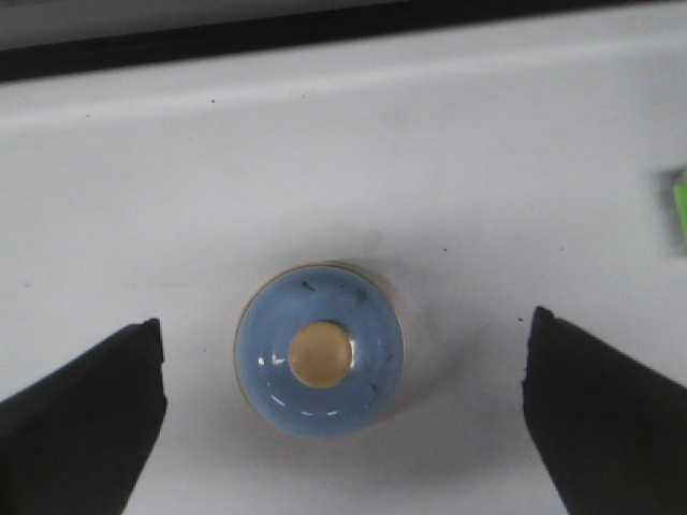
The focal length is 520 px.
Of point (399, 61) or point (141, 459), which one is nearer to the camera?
point (141, 459)

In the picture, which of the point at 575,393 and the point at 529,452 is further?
the point at 529,452

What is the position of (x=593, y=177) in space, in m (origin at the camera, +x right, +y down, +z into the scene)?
(0.106, -0.024, 0.226)

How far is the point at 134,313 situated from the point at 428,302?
0.117 m

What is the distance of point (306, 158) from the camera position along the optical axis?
223 millimetres

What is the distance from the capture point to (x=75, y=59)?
224mm

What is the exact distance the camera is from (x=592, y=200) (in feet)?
0.735

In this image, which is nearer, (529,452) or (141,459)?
(141,459)

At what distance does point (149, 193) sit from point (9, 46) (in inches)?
3.25

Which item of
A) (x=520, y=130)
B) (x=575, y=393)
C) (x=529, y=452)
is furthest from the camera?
(x=520, y=130)

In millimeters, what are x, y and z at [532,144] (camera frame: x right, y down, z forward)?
(81, -38, 228)

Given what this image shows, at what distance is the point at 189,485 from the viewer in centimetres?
19.8

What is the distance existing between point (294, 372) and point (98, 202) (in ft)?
0.368

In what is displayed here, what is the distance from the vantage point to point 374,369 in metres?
0.174

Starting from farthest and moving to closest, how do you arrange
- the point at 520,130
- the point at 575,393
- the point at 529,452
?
the point at 520,130 > the point at 529,452 > the point at 575,393

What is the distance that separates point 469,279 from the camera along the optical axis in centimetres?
21.7

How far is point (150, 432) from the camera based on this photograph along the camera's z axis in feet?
0.306

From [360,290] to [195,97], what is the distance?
4.42 inches

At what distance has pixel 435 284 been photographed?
21.6 centimetres

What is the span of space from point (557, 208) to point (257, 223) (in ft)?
0.414

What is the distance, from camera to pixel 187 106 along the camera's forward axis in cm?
22.4

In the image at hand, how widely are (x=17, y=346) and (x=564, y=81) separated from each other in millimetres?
249

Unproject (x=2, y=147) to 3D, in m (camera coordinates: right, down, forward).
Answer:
(-0.140, -0.035, 0.217)
